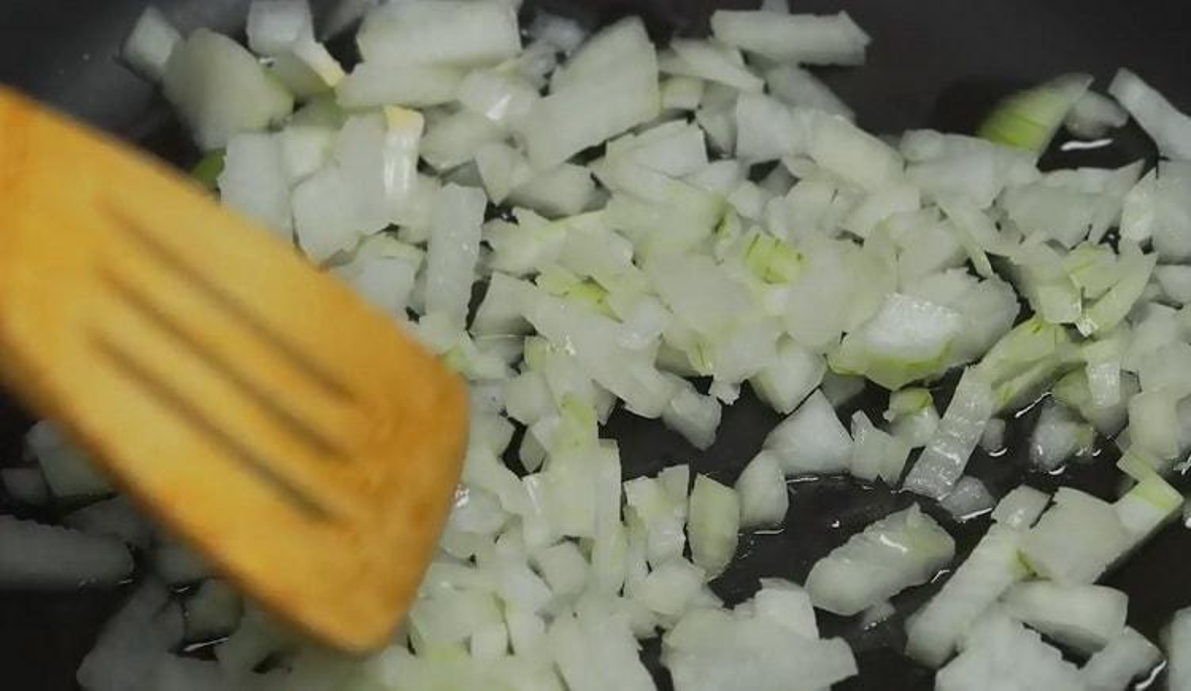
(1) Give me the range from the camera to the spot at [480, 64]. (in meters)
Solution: From the lens, the spot at [480, 64] is about 0.333 meters away.
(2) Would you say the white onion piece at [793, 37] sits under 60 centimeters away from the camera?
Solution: yes
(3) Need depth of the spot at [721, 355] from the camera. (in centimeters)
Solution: Looking through the camera, the spot at [721, 355] is about 30.9 centimeters away.
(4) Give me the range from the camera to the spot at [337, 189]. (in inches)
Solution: The depth of the spot at [337, 189] is 12.6 inches.
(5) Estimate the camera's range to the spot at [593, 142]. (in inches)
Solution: In camera coordinates, the spot at [593, 142] has a depth of 12.9 inches.
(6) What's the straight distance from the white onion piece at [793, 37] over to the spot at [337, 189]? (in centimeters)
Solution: The Euclidean distance from the white onion piece at [793, 37] to the spot at [337, 189] measures 7.2 centimeters.
